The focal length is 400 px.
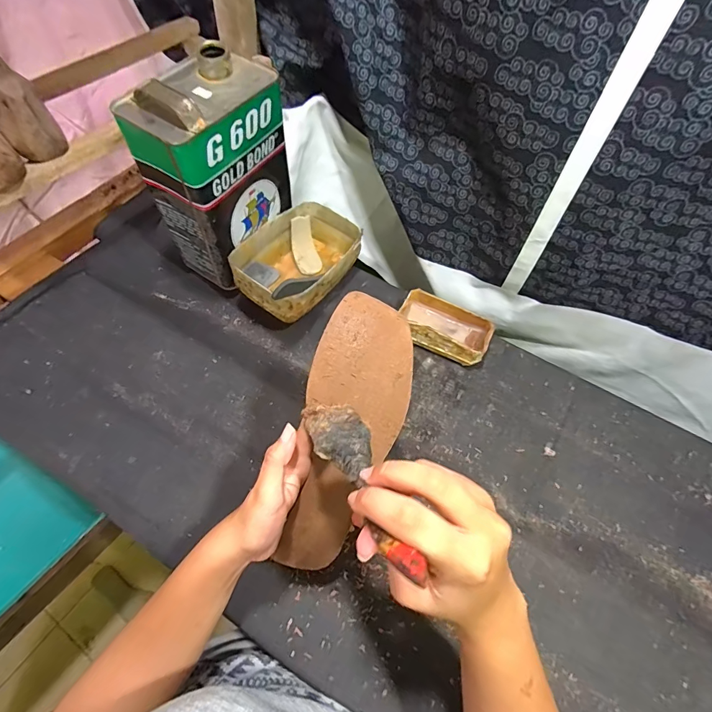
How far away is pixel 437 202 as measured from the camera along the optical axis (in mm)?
645

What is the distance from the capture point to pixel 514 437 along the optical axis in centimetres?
51.5

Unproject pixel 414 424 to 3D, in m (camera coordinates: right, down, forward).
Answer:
(0.079, 0.091, 0.535)

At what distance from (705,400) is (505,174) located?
0.54 m

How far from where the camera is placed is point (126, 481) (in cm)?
45.1

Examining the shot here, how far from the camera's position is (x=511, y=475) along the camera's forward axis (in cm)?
50.0

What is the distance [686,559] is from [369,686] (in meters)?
0.39

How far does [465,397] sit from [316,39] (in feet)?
1.92

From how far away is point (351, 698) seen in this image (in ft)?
1.18

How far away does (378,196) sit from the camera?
0.79m

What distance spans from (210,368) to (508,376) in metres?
0.40

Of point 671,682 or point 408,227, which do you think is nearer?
point 671,682

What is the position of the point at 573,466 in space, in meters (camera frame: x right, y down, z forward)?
(0.271, 0.139, 0.500)

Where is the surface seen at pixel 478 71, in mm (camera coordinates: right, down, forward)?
(148, -344, 483)

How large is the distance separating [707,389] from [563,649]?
54.8 cm

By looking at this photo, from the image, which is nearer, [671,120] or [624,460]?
[671,120]

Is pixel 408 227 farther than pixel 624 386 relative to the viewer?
No

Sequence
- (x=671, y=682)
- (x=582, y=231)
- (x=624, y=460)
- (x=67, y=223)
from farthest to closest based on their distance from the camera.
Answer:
(x=67, y=223), (x=582, y=231), (x=624, y=460), (x=671, y=682)

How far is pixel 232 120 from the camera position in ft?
1.41

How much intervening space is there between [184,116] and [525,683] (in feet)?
1.78

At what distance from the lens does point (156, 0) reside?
0.71m

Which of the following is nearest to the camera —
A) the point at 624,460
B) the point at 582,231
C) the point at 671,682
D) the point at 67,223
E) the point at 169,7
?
the point at 671,682

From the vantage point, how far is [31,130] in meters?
0.43
